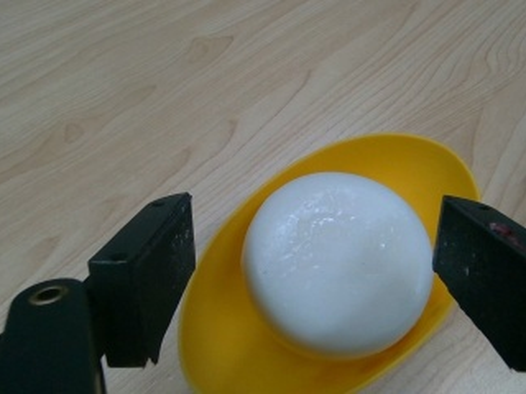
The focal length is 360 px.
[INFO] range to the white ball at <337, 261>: 11.3 cm
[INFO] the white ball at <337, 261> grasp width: 6.0 cm
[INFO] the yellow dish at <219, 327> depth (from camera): 12.4 cm
